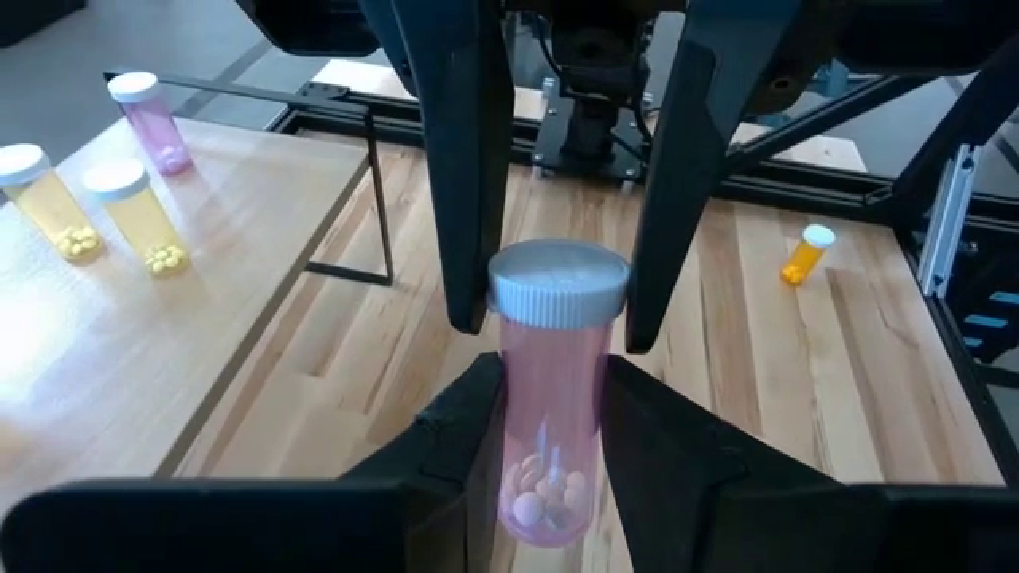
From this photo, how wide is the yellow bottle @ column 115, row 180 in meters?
0.024 metres
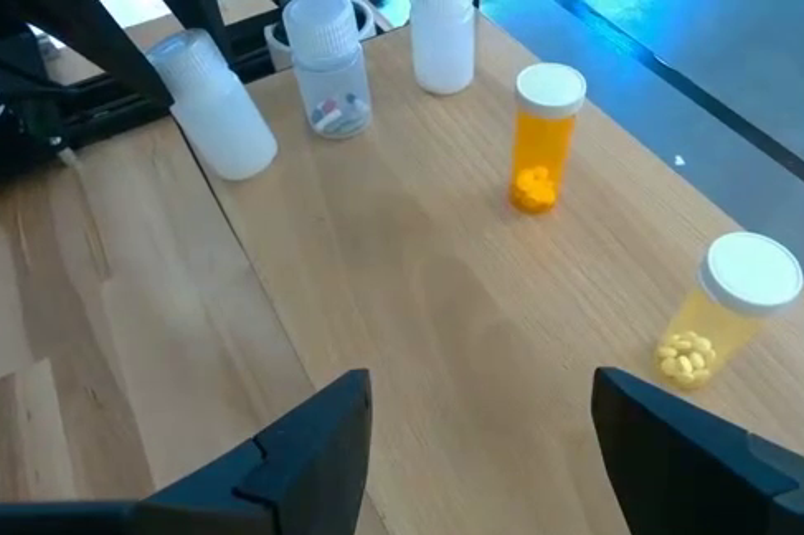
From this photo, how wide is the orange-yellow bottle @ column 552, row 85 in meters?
0.022 metres
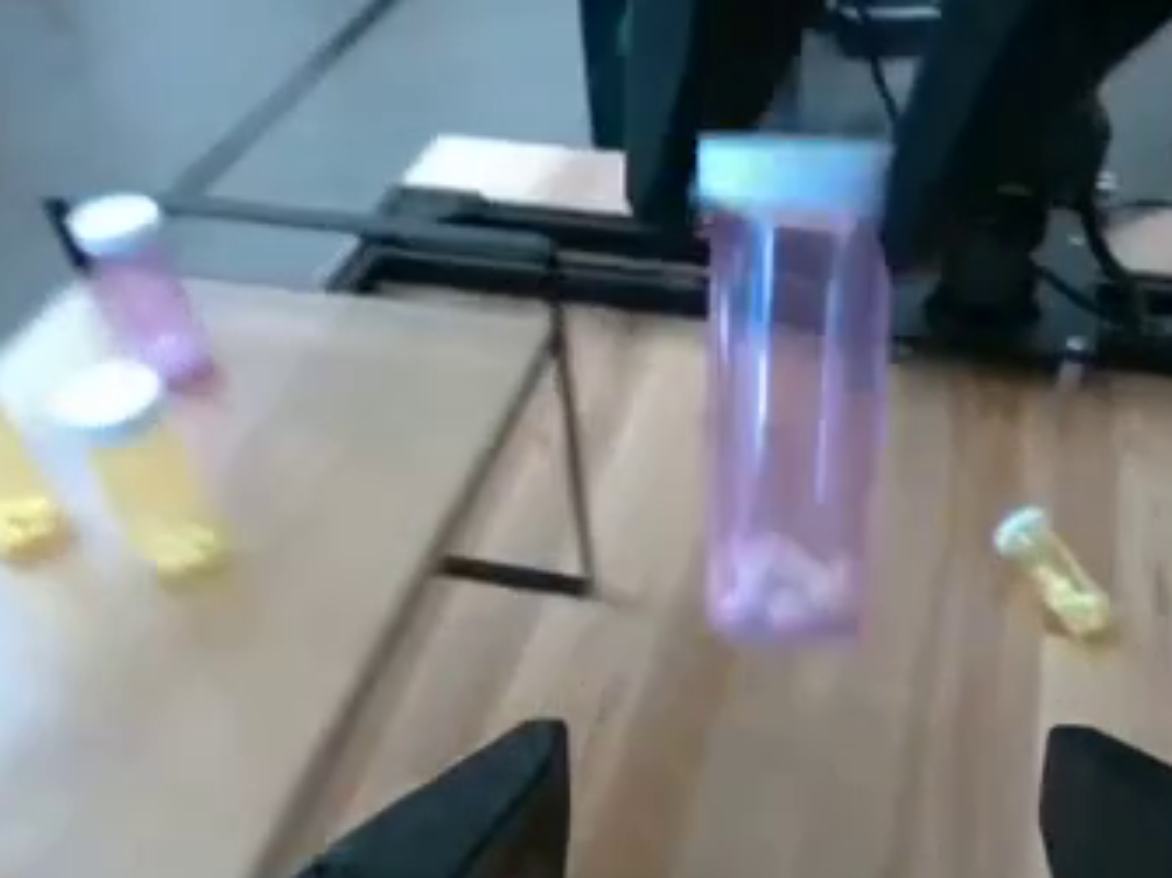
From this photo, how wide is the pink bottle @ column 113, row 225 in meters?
0.028 metres
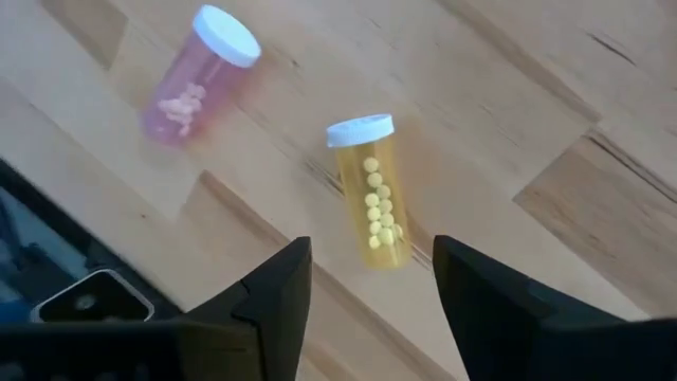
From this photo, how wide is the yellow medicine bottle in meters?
0.024 metres
